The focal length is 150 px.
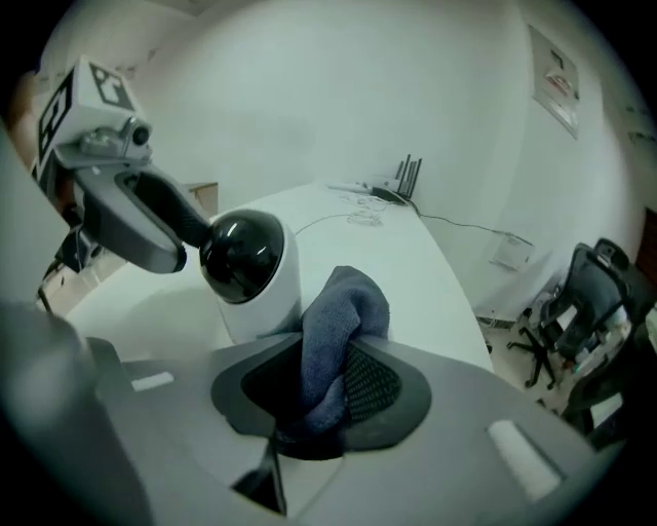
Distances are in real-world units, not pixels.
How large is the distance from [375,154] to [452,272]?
821 mm

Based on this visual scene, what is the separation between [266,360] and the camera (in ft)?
0.211

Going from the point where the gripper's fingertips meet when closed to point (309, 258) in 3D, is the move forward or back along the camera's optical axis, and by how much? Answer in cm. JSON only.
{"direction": "forward", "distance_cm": 14.8}

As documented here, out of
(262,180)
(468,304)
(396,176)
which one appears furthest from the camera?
(262,180)

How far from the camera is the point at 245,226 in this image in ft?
0.305

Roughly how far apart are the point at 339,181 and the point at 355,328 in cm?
98.6

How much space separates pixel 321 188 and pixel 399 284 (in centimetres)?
69.9

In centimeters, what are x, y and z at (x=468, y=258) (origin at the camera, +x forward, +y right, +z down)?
(72.9, 83.7, 0.1)

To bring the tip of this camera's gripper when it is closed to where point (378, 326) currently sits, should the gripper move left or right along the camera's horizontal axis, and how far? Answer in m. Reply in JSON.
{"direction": "right", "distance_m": 0.043}

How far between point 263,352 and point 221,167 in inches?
60.93

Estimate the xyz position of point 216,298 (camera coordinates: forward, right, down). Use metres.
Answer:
(0.166, -0.137, 0.050)

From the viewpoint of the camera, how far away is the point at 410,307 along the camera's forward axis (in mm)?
182

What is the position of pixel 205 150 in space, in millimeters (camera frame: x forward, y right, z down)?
(1002, -1069, -954)

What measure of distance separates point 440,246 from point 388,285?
80.2 centimetres

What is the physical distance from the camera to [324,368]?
0.281 feet

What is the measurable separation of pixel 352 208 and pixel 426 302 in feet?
1.326

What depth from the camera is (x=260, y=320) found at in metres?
0.097

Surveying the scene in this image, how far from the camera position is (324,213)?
44.5 cm

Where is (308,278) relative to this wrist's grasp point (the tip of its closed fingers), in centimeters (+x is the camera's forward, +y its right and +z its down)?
(10.8, -1.8, -2.4)

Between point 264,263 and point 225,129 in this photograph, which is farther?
point 225,129

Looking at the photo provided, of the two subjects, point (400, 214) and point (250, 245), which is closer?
point (250, 245)

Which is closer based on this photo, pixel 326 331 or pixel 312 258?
pixel 326 331

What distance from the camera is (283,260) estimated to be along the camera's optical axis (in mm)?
96

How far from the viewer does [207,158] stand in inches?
40.98

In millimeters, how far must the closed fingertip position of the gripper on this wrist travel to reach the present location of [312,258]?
158

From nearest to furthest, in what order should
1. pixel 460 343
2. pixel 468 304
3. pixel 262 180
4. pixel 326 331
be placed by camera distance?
pixel 326 331 → pixel 460 343 → pixel 468 304 → pixel 262 180

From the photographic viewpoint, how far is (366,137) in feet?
2.427
